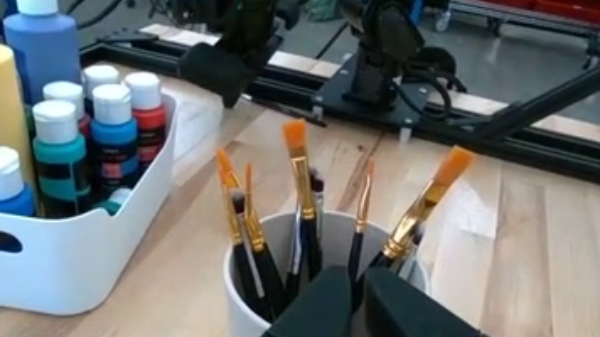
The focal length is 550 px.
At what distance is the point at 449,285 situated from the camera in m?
0.417

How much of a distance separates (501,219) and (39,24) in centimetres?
42.3

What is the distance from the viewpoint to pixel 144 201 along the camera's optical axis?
0.407 metres

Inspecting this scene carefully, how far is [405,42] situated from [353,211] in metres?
0.219

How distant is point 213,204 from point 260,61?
188 millimetres

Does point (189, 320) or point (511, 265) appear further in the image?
point (511, 265)

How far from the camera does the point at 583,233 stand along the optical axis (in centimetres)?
50.4

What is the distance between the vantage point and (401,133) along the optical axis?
626 mm

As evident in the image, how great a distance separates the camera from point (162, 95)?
1.490ft

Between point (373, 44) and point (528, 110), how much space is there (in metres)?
0.183

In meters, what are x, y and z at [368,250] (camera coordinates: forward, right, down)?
(0.264, 0.033, 0.040)

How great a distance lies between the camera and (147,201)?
1.370 feet

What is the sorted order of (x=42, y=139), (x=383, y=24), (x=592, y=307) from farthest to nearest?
(x=383, y=24) > (x=592, y=307) > (x=42, y=139)

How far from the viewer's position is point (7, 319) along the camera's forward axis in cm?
34.1

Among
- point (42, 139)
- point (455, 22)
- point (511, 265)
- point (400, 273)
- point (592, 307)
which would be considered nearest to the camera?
point (400, 273)

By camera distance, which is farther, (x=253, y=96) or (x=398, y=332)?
(x=253, y=96)

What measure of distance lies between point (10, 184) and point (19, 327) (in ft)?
0.305

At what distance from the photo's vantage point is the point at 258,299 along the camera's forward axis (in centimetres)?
24.1

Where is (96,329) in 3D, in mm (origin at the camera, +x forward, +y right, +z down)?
(341, -128, 102)

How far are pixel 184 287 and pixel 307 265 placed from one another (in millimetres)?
155

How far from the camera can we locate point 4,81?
13.64 inches

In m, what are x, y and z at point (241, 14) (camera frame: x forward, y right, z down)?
(0.545, -0.056, -0.150)

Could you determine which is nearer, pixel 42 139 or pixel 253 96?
pixel 42 139
